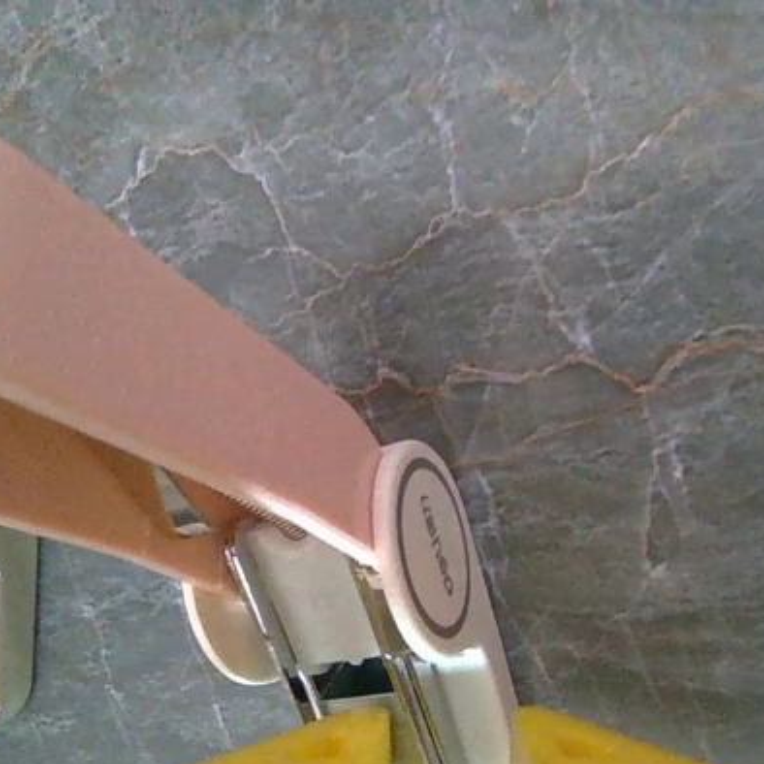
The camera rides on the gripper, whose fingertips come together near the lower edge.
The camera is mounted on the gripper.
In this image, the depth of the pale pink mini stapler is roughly 4.4 cm.
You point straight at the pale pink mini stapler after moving 2.5 cm to the left and 5.7 cm up.
